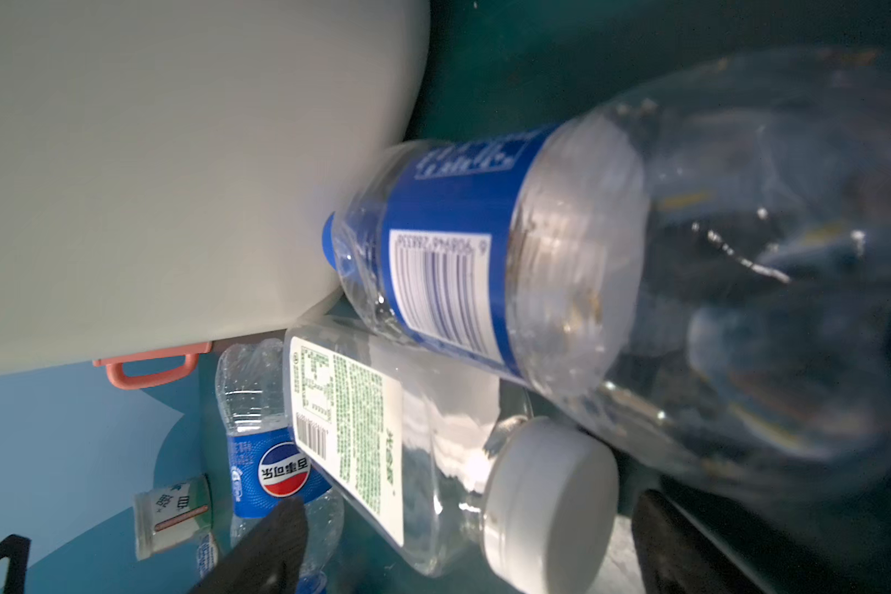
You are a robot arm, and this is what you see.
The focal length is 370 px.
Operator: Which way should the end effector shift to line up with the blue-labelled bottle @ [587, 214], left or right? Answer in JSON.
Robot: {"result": "right"}
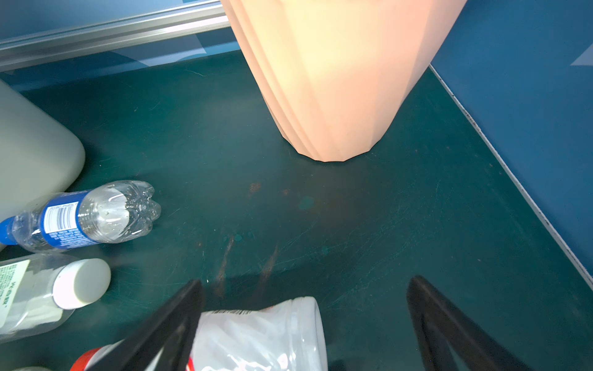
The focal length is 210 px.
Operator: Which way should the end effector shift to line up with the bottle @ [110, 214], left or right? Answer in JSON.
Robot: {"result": "left"}
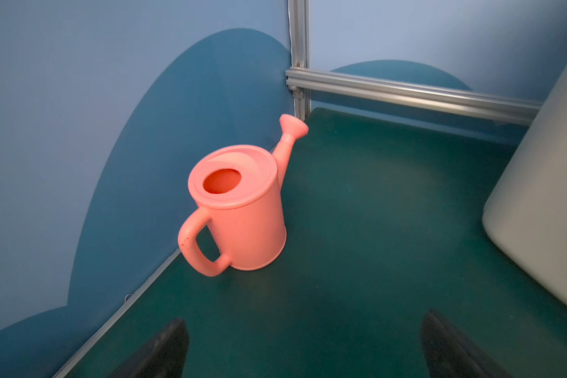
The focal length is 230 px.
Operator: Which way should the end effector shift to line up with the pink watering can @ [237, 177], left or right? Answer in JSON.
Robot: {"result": "left"}
